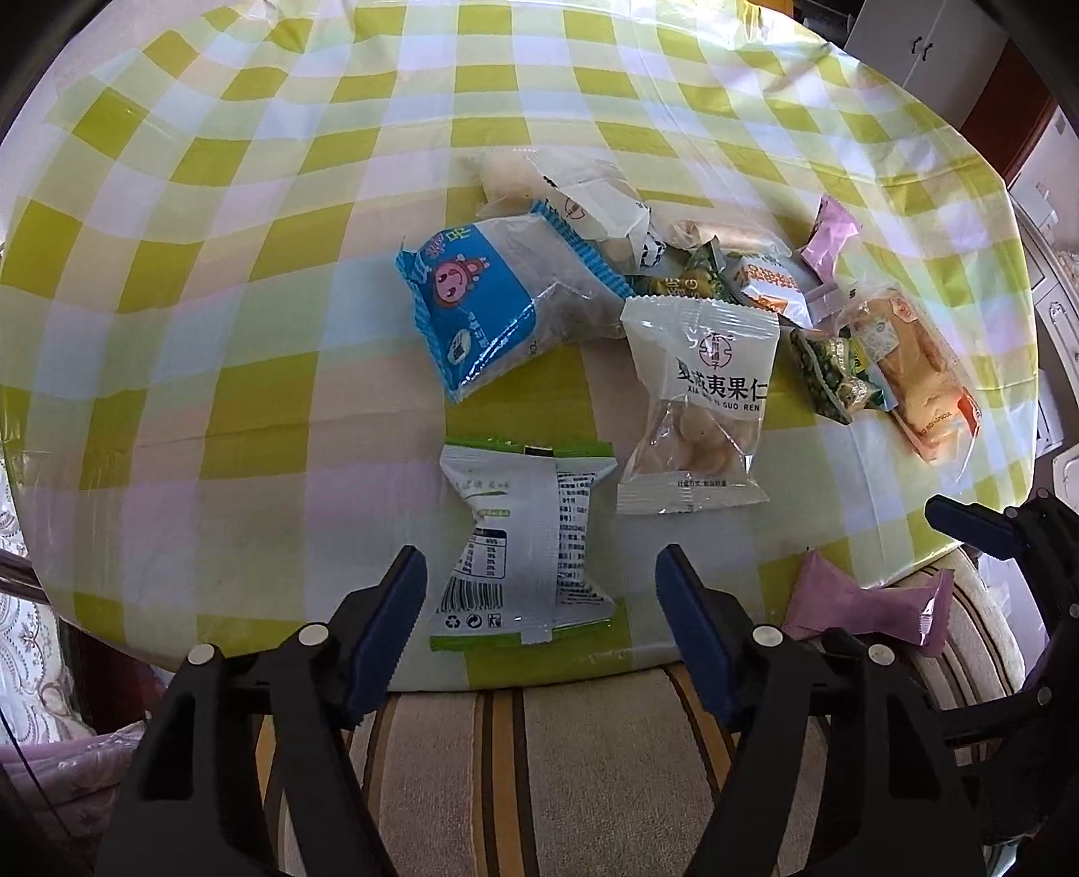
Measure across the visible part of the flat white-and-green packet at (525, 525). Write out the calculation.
Physical size ≈ 6.0 cm
Opposite edges: (519, 636), (530, 451)
Size in the image = √((530 - 519)² + (636 - 451)²) = 185 px
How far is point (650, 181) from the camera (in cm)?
22.6
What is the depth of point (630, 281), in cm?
16.9
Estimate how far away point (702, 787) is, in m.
0.083
